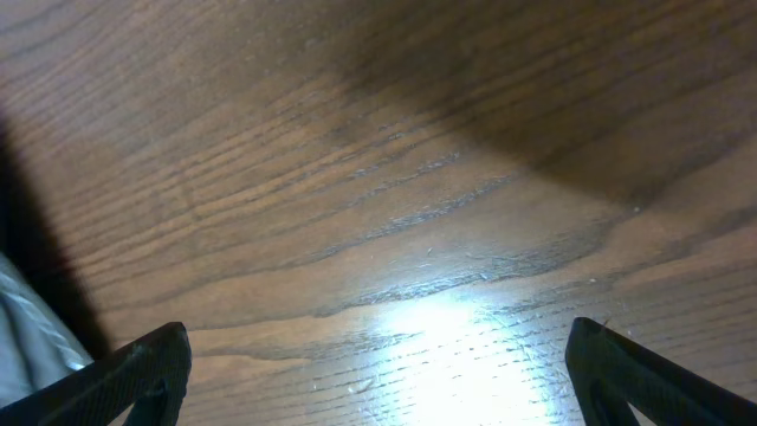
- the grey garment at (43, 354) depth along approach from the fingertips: 4 inches
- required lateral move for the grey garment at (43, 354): Left
